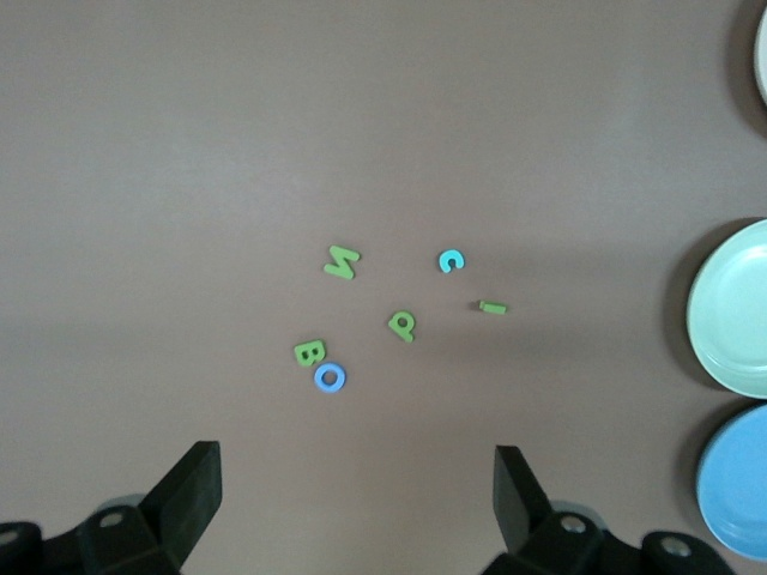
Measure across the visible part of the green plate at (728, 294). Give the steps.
Real size ≈ 16.1 cm
Edges: (726, 241), (726, 386)
Size in pixels = 386 - 241 = 145 px
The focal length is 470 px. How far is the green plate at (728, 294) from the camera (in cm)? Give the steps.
Depth = focal length · real size / size in pixels = 470 · 16.1 / 145 = 52.2 cm
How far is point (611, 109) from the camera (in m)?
0.48
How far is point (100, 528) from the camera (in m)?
0.10
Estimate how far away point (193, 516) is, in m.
0.13
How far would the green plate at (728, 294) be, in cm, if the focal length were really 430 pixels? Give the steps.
Depth = focal length · real size / size in pixels = 430 · 16.1 / 145 = 47.7 cm
